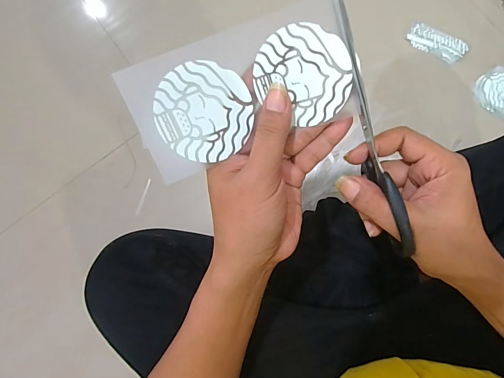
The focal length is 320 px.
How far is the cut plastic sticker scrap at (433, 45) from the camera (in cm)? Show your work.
Endpoints: (408, 31), (465, 56)
Real span ≈ 11.7 cm
Span in pixels = √((465 − 408)² + (56 − 31)²) = 62 px
Distance = focal length × real span ÷ span in pixels = 320 × 11.7 ÷ 62 = 60.4 cm
